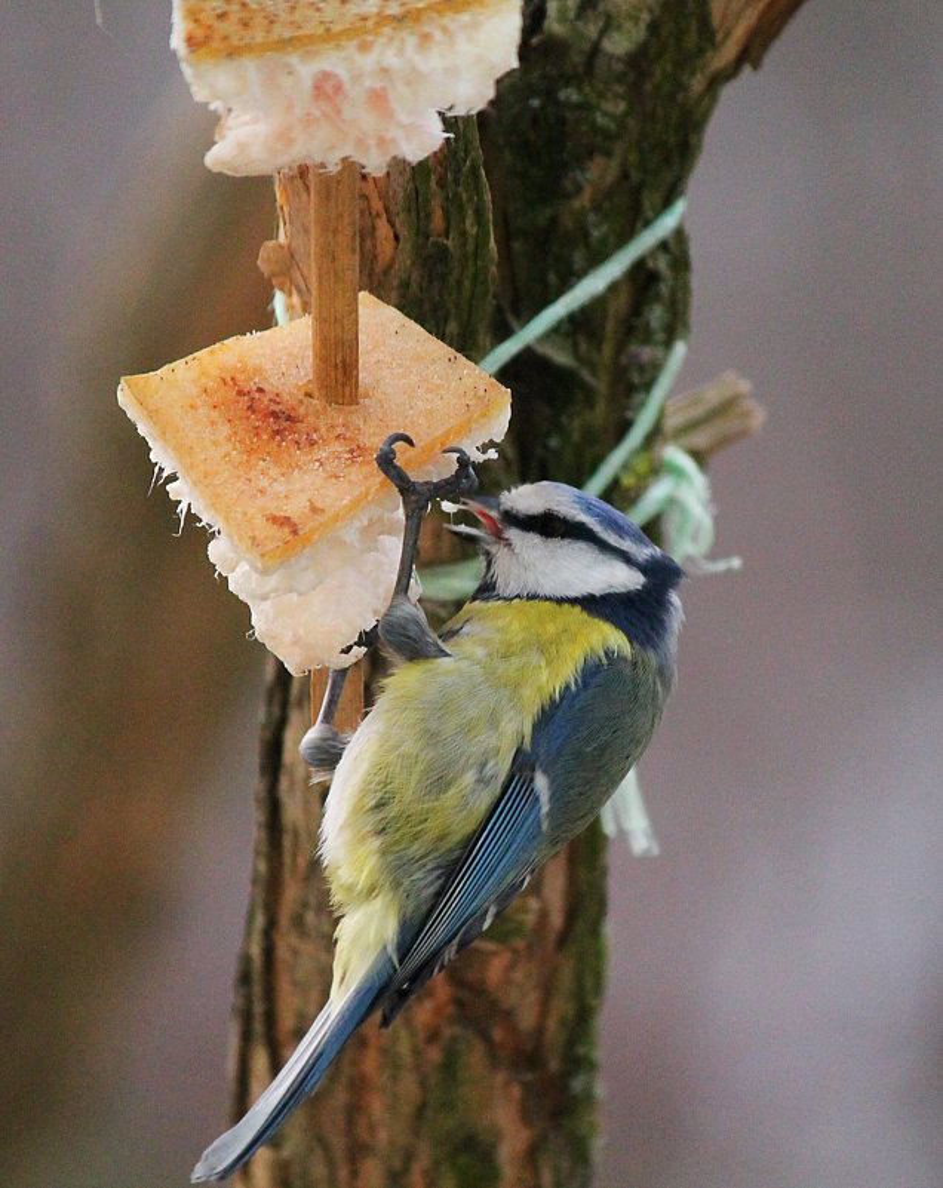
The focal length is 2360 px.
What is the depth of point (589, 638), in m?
0.400
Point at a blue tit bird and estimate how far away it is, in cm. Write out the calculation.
Location: (478, 755)
Edge pixels: (223, 1176), (620, 518)
Apparent span = √((620 - 223)² + (1176 - 518)²) = 768 px
Actual span ≈ 12.6 cm
Depth = focal length · actual span / apparent span = 2360 · 12.6 / 768 = 38.7 cm
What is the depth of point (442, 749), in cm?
38.6
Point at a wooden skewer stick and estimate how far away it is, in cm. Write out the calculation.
Location: (335, 365)
Edge pixels: (335, 174), (340, 730)
Apparent span = √((340 - 335)² + (730 - 174)²) = 556 px
Actual span ≈ 7.5 cm
Depth = focal length · actual span / apparent span = 2360 · 7.5 / 556 = 31.8 cm
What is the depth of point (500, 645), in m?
0.396
